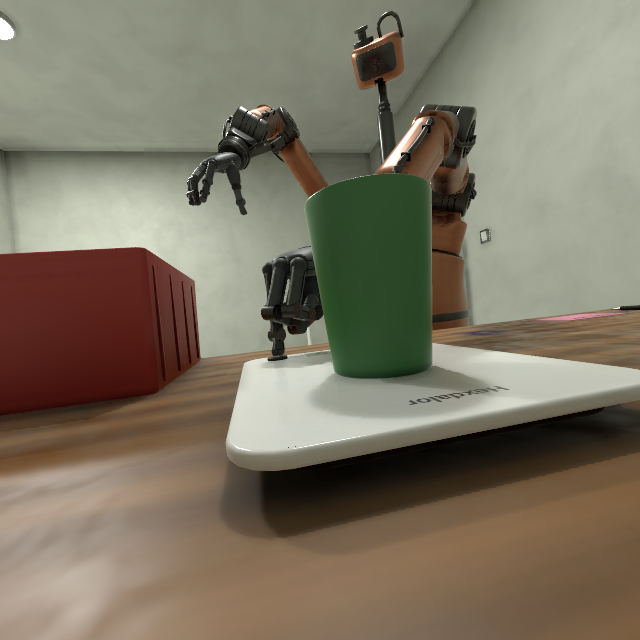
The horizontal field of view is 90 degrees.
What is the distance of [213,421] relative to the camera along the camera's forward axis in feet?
0.586

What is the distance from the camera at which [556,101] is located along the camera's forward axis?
150.0cm

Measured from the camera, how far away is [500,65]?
1.787 m

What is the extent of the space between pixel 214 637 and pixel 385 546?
0.124ft

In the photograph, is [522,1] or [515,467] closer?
[515,467]

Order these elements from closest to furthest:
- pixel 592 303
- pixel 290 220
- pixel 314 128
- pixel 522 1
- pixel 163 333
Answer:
1. pixel 163 333
2. pixel 592 303
3. pixel 522 1
4. pixel 314 128
5. pixel 290 220

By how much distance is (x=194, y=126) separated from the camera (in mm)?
2857

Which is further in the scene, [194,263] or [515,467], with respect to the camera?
[194,263]

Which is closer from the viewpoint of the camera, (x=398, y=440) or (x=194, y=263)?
(x=398, y=440)

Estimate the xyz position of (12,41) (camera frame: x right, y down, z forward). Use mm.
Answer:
(-1831, -1658, 1884)

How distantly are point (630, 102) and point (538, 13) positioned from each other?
73.9cm

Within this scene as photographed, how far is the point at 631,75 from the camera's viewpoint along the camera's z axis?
3.972 feet

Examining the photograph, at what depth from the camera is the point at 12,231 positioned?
2.936 meters

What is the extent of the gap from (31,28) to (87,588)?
294.0 cm

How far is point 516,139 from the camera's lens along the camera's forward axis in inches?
68.27

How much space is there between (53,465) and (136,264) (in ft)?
0.556

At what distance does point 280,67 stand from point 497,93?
147.9 centimetres

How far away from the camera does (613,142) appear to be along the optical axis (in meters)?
1.291

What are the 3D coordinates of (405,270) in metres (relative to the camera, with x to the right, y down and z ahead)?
(0.043, -0.025, 0.158)

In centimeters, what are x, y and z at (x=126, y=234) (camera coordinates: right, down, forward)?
(-192.1, -84.9, 314.1)

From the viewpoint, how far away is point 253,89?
8.113ft

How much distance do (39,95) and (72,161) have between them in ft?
2.647

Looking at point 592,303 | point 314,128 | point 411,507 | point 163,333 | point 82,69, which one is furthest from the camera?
point 314,128
